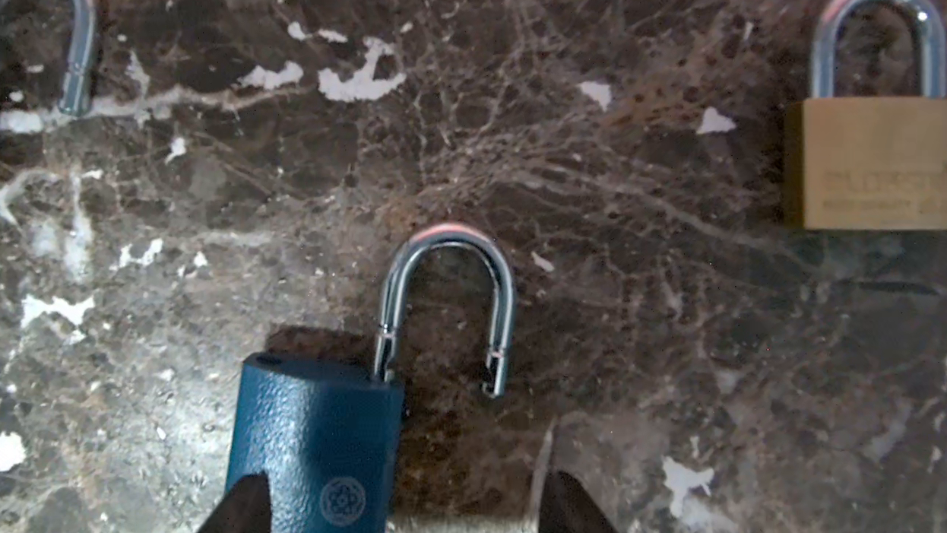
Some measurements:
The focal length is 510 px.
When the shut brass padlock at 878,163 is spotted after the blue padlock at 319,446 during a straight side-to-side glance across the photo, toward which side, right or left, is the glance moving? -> right
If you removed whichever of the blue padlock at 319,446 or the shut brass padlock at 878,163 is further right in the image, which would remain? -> the blue padlock
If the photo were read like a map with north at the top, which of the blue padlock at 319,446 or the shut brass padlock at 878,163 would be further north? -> the shut brass padlock
